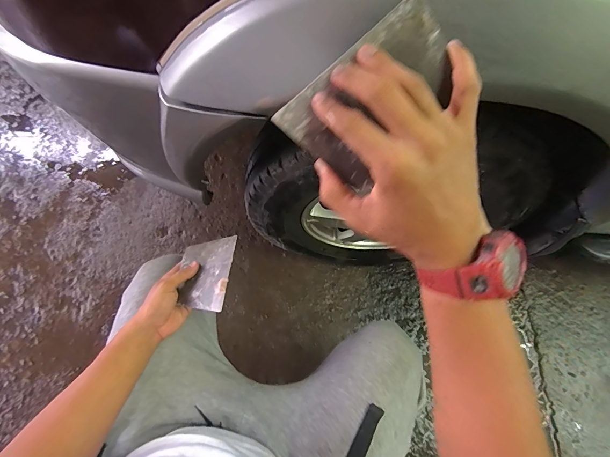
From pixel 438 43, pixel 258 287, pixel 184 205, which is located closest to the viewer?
pixel 438 43

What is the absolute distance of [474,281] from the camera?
0.243m

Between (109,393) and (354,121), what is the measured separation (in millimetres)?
489

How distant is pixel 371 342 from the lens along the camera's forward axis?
0.603 meters

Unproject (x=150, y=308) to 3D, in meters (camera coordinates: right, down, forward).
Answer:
(-0.245, 0.126, 0.503)

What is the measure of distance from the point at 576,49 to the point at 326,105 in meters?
0.248

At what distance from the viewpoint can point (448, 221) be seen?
0.236m

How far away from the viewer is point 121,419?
1.633ft

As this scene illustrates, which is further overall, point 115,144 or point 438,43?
point 115,144

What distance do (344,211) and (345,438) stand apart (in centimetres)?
42.4

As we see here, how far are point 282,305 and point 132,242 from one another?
521 mm

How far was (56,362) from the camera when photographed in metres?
0.889

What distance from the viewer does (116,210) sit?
105.3cm

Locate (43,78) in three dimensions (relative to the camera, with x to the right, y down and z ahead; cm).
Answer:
(-73.8, -42.3, 89.7)

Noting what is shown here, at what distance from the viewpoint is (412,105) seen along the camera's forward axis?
0.714 ft

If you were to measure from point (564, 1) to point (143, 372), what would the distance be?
2.261 ft

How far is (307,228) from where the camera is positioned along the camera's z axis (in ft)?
2.529

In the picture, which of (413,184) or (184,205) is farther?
(184,205)

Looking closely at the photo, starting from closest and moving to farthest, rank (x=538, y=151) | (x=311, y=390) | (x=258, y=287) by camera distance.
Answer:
(x=538, y=151), (x=311, y=390), (x=258, y=287)

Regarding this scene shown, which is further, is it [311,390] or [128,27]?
[128,27]

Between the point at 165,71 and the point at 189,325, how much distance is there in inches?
16.45

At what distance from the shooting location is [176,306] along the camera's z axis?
0.539m

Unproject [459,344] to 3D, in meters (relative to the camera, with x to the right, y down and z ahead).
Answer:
(0.128, 0.096, 0.264)
